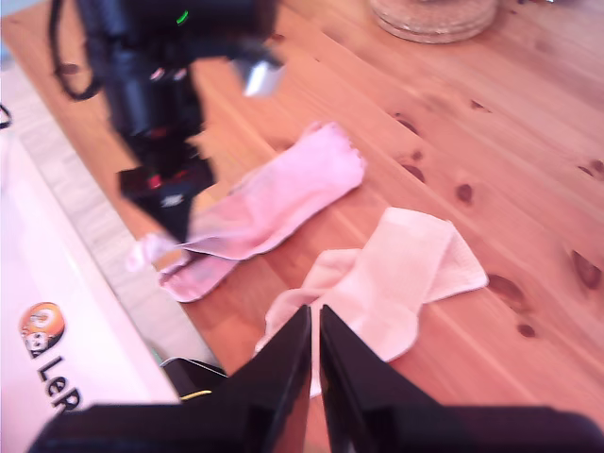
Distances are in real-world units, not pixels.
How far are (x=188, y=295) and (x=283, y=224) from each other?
0.115m

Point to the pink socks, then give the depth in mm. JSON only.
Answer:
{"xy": [282, 192], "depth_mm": 446}

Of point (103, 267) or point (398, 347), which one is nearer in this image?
point (398, 347)

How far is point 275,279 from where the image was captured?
0.402 metres

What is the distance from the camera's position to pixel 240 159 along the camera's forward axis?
0.487 meters

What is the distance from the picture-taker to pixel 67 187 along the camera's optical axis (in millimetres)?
476

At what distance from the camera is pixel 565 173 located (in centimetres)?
45.5

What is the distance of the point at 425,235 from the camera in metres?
0.391

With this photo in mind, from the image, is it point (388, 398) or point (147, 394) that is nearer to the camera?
point (388, 398)

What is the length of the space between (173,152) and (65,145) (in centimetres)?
30.8

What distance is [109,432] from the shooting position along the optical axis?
53mm

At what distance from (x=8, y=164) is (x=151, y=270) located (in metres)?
0.227

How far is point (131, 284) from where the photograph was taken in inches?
15.93

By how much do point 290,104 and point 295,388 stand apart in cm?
48.0

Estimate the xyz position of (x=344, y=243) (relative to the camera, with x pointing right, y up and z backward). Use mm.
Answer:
(36, -15, -420)

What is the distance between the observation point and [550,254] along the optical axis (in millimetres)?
402

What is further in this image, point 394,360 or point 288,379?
point 394,360

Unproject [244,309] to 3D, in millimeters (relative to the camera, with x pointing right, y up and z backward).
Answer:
(-58, -73, -387)
